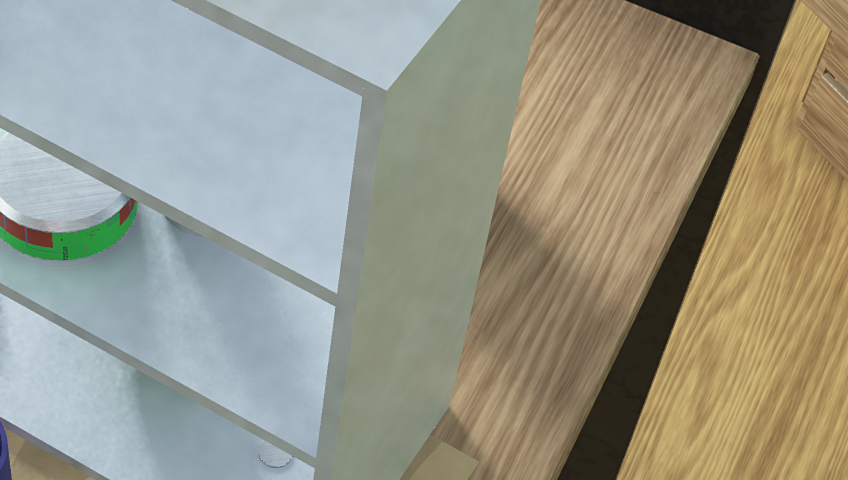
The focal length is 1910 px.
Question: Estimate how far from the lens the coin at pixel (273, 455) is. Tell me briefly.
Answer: Maybe 118.1 centimetres.

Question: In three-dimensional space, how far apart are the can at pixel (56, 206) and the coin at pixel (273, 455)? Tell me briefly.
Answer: Approximately 22.8 centimetres.

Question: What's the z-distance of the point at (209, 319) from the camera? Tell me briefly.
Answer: It's about 105.9 centimetres away.

